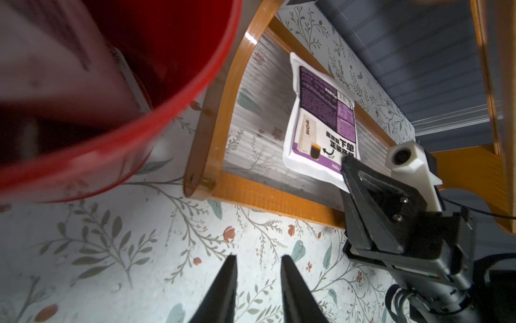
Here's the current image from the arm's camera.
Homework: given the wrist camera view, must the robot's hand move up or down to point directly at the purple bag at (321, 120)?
up
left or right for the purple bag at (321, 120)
right
